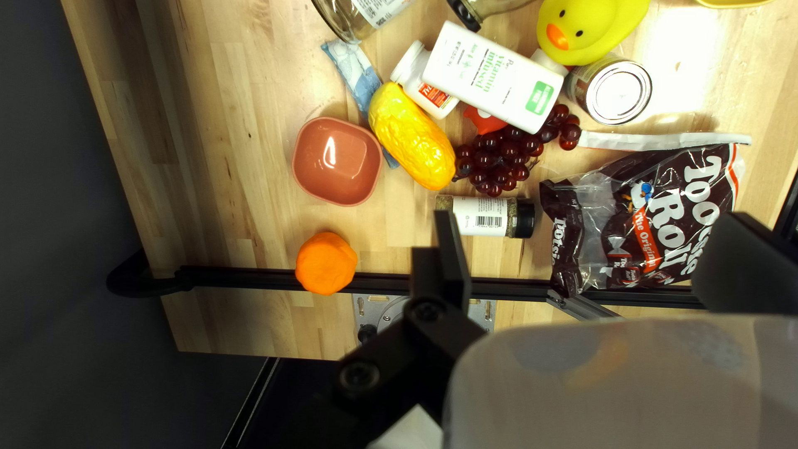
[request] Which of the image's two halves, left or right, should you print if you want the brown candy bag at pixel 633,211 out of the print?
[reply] left
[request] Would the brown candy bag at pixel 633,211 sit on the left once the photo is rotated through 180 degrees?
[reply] yes
